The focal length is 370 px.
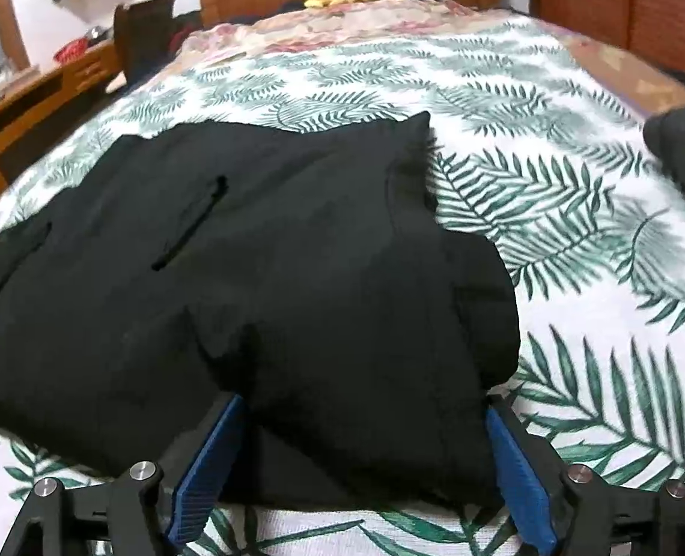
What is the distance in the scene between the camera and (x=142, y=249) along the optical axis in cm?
18.6

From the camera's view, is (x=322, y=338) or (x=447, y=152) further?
(x=447, y=152)

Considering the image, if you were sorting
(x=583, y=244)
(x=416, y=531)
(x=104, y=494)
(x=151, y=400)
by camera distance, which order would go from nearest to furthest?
(x=104, y=494) < (x=416, y=531) < (x=151, y=400) < (x=583, y=244)

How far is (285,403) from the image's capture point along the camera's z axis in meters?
0.100

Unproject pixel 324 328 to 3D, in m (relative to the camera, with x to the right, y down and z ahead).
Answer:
(-0.005, 0.014, 0.101)

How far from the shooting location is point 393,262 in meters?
0.108

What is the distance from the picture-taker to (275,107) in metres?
0.449

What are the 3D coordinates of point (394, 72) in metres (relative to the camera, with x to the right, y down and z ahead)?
(0.074, -0.307, 0.489)

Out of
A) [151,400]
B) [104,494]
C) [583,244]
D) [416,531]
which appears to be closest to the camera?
[104,494]

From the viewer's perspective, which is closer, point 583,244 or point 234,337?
point 234,337

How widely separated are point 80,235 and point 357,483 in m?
0.249

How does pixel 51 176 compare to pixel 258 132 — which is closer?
pixel 258 132

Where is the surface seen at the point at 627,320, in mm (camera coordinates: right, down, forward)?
(132, 18, 134)

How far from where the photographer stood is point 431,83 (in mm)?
430

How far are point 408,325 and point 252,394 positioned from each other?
51 mm

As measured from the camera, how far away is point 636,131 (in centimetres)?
27.9

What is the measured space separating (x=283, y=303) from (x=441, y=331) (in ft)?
0.150

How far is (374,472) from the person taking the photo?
92 mm

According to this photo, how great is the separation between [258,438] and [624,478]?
0.406ft

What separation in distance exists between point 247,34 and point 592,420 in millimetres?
1615

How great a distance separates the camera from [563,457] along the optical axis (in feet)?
0.317

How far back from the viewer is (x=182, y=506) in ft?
0.203

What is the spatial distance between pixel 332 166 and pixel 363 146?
0.134 feet
